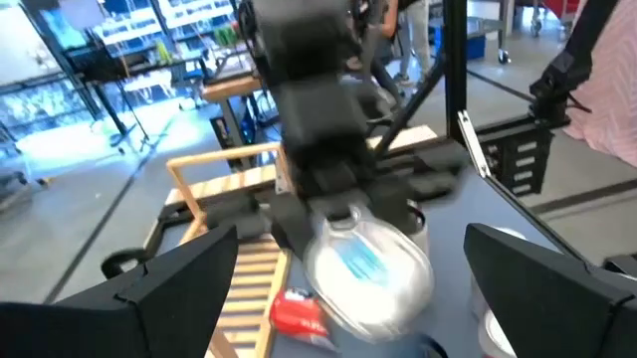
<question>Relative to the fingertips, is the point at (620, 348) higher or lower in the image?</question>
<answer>Lower.</answer>
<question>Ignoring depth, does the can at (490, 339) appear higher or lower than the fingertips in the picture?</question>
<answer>Lower.</answer>
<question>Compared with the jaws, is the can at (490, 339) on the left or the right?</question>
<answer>Right.</answer>
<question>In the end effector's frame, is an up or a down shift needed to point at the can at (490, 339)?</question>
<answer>Down.</answer>
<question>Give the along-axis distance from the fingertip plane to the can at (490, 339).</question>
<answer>About 12.4cm.</answer>
